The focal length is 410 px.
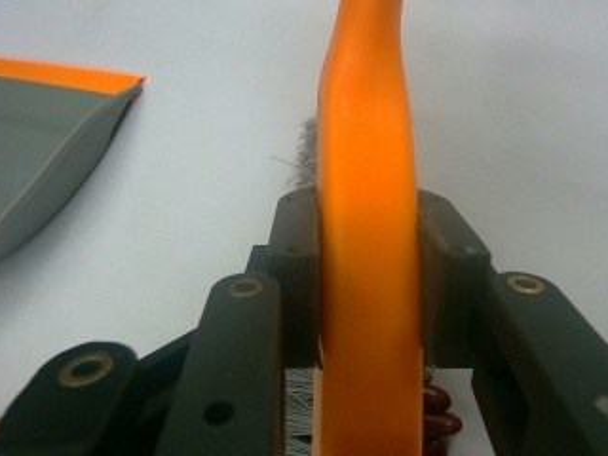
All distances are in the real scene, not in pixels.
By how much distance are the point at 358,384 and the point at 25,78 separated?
275 mm

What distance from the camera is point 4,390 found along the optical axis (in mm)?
195

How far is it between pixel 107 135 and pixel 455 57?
0.167 meters

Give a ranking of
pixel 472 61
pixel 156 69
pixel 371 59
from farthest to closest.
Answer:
pixel 156 69, pixel 472 61, pixel 371 59

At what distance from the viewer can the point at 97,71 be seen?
23.3cm

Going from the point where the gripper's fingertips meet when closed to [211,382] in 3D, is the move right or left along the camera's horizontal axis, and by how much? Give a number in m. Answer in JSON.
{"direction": "left", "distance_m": 0.028}

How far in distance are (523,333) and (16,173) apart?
261 millimetres

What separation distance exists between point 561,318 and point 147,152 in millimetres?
190

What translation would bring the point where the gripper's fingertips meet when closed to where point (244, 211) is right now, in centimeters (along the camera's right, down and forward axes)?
(-4.0, -1.5, 6.2)

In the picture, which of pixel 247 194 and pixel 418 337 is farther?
pixel 247 194

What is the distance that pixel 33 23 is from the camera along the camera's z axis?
0.900 ft

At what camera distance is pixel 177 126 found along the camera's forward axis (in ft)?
0.660

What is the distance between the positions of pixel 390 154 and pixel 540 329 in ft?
0.137

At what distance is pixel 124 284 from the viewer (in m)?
0.186

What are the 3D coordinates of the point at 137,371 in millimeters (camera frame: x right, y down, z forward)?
(-25, 21, 63)

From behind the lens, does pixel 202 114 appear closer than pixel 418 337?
No

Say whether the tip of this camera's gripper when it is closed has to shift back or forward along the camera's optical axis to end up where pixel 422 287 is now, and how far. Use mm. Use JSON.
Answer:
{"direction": "back", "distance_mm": 26}

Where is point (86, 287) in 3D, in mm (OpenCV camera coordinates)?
(-99, 27, 194)

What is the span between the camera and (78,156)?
0.201m

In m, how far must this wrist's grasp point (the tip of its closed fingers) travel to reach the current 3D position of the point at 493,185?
0.060

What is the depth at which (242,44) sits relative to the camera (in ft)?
0.658

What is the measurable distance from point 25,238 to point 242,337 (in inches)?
7.64

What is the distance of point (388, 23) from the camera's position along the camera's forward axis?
0.277ft

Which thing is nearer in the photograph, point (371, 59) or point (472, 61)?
point (371, 59)

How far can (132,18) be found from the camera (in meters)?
0.238

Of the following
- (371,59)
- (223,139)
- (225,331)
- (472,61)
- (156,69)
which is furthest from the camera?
(156,69)

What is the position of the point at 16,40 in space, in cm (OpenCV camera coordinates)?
(-18.4, -12.0, 27.6)
